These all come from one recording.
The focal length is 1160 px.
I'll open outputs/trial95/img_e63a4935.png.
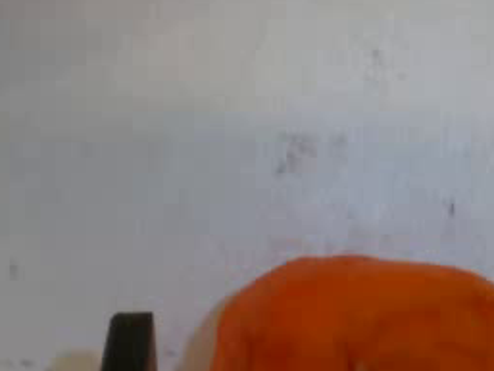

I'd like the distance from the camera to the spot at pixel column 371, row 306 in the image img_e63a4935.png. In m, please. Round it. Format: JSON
{"result_m": 0.19}
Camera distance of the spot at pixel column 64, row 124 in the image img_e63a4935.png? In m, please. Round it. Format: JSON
{"result_m": 0.24}
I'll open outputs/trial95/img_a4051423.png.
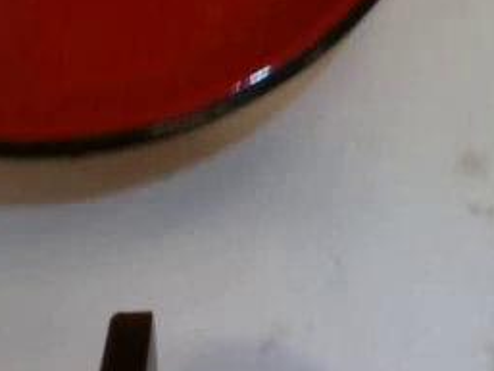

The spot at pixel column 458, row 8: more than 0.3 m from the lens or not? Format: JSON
{"result": true}
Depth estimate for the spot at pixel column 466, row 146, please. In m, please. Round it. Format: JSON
{"result_m": 0.34}
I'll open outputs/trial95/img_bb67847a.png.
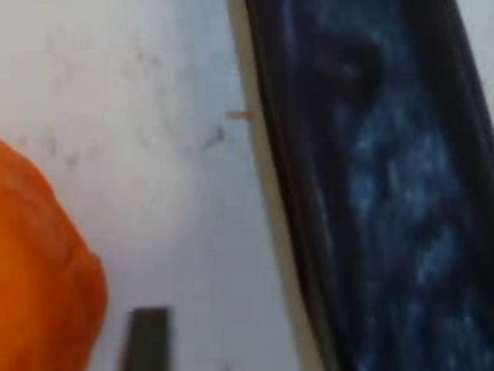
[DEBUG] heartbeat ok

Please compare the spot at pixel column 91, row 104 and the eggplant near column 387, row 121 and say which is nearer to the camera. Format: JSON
{"result": "eggplant near column 387, row 121"}
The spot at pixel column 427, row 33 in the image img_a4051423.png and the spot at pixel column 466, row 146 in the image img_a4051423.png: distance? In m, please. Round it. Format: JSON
{"result_m": 0.04}
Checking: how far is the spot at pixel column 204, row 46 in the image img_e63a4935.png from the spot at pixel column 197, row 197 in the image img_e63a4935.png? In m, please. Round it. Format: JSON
{"result_m": 0.03}
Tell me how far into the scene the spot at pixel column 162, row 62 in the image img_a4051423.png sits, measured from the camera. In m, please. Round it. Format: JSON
{"result_m": 0.33}
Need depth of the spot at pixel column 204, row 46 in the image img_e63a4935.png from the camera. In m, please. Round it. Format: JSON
{"result_m": 0.25}
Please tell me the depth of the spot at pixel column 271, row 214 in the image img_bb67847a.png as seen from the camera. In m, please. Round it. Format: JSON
{"result_m": 0.24}
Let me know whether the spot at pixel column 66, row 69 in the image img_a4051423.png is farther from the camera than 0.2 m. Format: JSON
{"result": true}
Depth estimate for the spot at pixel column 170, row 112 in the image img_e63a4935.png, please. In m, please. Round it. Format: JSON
{"result_m": 0.24}
